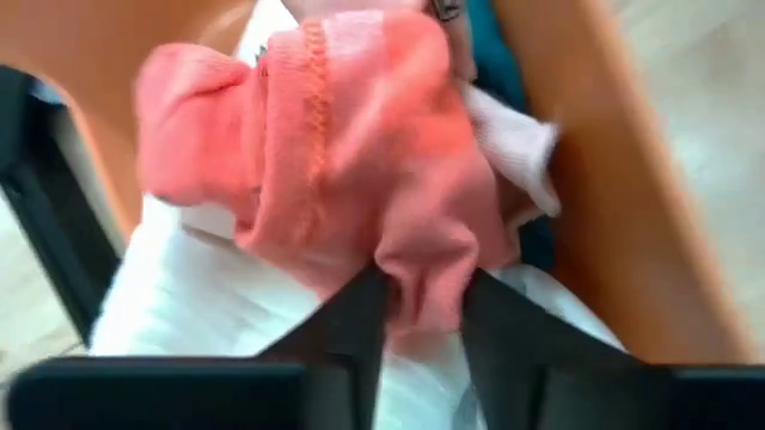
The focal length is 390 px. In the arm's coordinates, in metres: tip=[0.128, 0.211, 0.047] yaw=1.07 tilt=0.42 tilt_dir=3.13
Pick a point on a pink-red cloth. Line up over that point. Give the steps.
Pink-red cloth: pixel (335, 155)
Where the gripper would land: (421, 286)
Offset right in the image: about -0.016 m
Offset up in the image: about 0.033 m
Image right, in the arm's axes = (cos(yaw), sin(yaw)) = (cos(1.07), sin(1.07)) = (0.480, 0.877)
Image up, in the arm's axes = (-sin(yaw), cos(yaw)) = (-0.877, 0.480)
Move = offset right * image right + offset up * image up = -0.016 * (0.480, 0.877) + 0.033 * (-0.877, 0.480) = (-0.037, 0.002) m
New position = tip + move = (0.128, 0.211) + (-0.037, 0.002) = (0.091, 0.213) m
Length of the move = sqrt((-0.037)^2 + 0.002^2) = 0.037 m
Already lined up (within 0.02 m)? 0.037 >= 0.02, so no
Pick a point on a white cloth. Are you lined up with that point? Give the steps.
White cloth: pixel (204, 312)
Where the gripper would land: (421, 286)
Offset right in the image: about -0.062 m
Offset up in the image: about -0.008 m
Image right, in the arm's axes = (cos(yaw), sin(yaw)) = (cos(1.07), sin(1.07)) = (0.480, 0.877)
Image up, in the arm's axes = (-sin(yaw), cos(yaw)) = (-0.877, 0.480)
Move = offset right * image right + offset up * image up = -0.062 * (0.480, 0.877) + (-0.008) * (-0.877, 0.480) = (-0.023, -0.058) m
New position = tip + move = (0.128, 0.211) + (-0.023, -0.058) = (0.105, 0.153) m
Length of the move = sqrt((-0.023)^2 + (-0.058)^2) = 0.062 m
Lined up (within 0.02 m)? 0.062 >= 0.02, so no
